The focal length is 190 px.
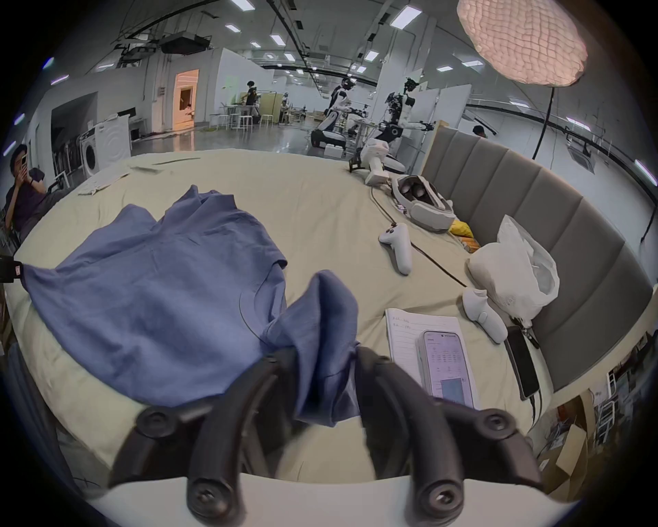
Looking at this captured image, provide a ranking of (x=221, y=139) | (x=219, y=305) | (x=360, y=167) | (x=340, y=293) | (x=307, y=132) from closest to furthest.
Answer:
(x=340, y=293) → (x=219, y=305) → (x=360, y=167) → (x=221, y=139) → (x=307, y=132)

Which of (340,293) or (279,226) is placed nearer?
(340,293)

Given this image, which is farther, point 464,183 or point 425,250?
point 464,183

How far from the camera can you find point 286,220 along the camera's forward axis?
39.5 cm

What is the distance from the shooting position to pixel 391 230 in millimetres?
398

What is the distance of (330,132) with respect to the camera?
323.4 cm

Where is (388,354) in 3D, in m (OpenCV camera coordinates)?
(0.076, 0.117, 0.227)

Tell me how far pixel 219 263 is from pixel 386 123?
9.077 ft

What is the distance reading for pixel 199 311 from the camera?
197 millimetres

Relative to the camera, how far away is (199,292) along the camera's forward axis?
0.219 m

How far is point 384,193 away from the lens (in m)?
0.665

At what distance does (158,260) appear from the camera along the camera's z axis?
233mm

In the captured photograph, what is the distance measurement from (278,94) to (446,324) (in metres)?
6.936

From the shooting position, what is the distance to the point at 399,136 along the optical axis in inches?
82.02

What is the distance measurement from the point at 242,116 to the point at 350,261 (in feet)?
19.263

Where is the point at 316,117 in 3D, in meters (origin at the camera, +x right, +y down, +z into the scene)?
(-0.418, -4.665, 5.076)

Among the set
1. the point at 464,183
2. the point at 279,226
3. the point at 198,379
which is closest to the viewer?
the point at 198,379

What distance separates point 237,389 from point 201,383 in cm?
14.7

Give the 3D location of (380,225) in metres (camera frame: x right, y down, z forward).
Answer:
(0.128, -0.095, 0.465)

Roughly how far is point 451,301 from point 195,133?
606.0 cm

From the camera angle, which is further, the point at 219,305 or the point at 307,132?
the point at 307,132

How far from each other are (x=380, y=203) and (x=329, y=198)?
164mm

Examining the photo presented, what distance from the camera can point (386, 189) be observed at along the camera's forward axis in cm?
70.6
